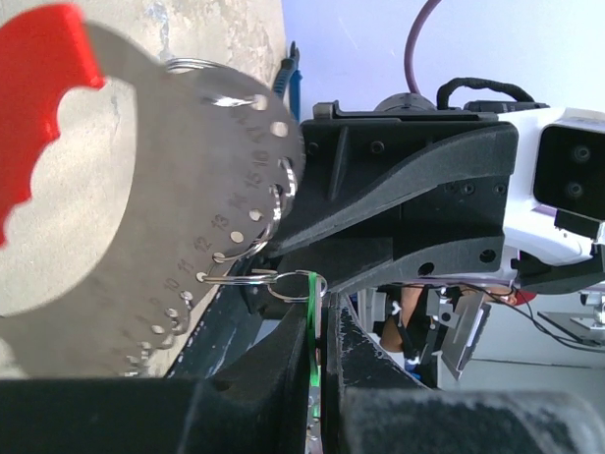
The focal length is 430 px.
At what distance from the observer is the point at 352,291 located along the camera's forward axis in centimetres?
16.9

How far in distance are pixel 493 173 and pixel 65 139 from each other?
0.856ft

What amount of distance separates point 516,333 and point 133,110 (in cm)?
336.8

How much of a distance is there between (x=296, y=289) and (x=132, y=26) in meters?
0.28

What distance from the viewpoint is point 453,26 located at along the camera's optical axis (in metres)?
0.66

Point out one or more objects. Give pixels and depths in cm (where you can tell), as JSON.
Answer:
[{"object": "green-headed key", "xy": [315, 313], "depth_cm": 11.8}, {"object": "curved grey metal plate", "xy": [180, 176]}]

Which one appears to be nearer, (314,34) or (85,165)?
(85,165)

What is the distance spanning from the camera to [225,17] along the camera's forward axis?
1.591 feet

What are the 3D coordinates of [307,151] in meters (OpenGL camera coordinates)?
(0.003, 0.035, -0.197)

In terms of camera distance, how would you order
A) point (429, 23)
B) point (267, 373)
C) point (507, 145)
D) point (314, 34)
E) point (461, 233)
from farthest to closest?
point (314, 34) > point (429, 23) > point (461, 233) > point (507, 145) > point (267, 373)

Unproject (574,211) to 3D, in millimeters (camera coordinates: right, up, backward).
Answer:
(134, 8, -196)

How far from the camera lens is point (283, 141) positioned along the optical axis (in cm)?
15.9

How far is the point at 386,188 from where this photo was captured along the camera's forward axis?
16.1 centimetres

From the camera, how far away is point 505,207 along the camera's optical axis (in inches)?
7.83

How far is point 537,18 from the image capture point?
24.25 inches

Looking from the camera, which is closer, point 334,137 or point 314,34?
point 334,137

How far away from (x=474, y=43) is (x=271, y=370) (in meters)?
0.72

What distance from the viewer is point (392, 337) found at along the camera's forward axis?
1.72 metres
